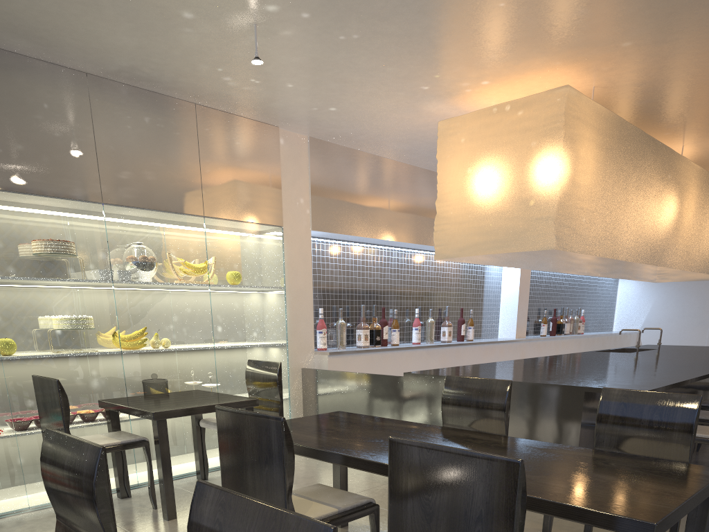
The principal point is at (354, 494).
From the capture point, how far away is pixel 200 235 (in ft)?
6.41

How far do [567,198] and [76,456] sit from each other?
159cm

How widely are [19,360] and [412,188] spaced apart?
1911mm

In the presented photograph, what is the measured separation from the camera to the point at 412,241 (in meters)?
2.73

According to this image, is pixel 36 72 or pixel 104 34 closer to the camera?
pixel 104 34

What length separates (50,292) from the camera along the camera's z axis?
5.44 ft

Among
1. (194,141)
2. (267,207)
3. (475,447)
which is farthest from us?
(267,207)

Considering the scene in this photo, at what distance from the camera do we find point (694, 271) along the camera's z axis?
2.67 meters

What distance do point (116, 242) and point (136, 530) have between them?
907 millimetres

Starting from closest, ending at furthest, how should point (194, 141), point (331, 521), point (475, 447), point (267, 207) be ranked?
point (331, 521)
point (475, 447)
point (194, 141)
point (267, 207)

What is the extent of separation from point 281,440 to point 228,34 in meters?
1.17

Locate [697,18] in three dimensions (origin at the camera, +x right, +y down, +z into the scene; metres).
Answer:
(0.81, -1.12, 1.34)

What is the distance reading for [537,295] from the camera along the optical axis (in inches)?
155

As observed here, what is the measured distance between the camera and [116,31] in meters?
1.38

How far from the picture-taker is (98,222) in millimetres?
1715

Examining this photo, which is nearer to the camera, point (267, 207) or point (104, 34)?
point (104, 34)

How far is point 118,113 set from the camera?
5.55 feet

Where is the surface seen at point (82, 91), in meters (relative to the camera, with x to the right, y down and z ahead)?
(-0.77, -1.14, 1.61)

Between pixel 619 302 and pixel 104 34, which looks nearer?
pixel 104 34

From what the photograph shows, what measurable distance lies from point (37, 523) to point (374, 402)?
120cm

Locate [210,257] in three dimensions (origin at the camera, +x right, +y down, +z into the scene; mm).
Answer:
(-506, -833, 1996)

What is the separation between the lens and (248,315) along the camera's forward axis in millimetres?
2155

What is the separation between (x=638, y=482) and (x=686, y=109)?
1.82 m
